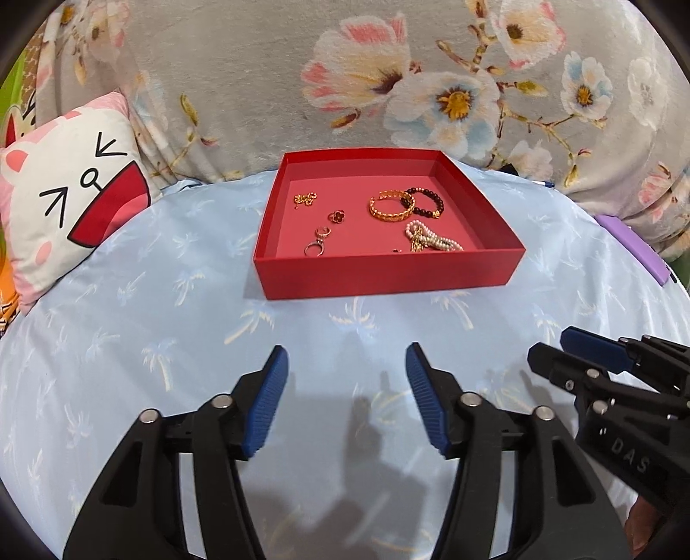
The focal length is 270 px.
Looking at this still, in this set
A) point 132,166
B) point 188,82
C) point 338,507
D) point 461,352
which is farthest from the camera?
point 132,166

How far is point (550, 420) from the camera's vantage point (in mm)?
54

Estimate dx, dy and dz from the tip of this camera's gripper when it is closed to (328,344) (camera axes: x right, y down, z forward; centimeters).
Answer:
(-1.2, 1.3, 6.0)

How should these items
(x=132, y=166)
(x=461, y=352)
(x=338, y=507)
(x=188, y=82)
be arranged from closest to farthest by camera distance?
(x=338, y=507) → (x=461, y=352) → (x=188, y=82) → (x=132, y=166)

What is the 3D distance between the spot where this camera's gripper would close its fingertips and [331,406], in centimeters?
5.0

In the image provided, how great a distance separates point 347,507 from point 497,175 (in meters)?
0.54

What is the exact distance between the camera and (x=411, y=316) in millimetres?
210

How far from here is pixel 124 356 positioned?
0.543 ft

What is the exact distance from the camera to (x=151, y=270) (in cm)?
25.8

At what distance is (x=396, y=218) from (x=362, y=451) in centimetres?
25.0

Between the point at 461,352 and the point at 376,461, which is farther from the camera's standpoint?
the point at 461,352

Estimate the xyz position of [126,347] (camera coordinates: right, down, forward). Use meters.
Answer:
(-0.197, 0.061, 0.173)

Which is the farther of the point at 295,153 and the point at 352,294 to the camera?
the point at 295,153

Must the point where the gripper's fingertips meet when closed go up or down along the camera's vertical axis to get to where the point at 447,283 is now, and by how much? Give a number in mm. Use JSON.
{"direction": "up", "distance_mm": 32}

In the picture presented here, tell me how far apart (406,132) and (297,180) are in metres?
0.22

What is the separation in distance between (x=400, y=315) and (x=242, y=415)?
162 mm

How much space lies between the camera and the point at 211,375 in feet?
0.54

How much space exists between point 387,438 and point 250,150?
49.1 cm

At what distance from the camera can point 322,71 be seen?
32.6cm

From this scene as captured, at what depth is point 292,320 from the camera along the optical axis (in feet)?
0.68

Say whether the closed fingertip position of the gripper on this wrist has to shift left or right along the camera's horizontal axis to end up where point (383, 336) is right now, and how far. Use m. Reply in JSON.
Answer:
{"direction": "right", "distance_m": 0.029}

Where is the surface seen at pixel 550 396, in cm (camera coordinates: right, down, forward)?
(15.6, 8.8, 14.1)

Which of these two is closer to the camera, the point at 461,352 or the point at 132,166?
the point at 461,352

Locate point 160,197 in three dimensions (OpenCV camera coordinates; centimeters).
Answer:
(-35.8, -16.0, 40.7)

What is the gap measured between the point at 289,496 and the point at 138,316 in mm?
216

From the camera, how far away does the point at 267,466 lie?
0.391 feet

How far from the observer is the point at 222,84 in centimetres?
32.3
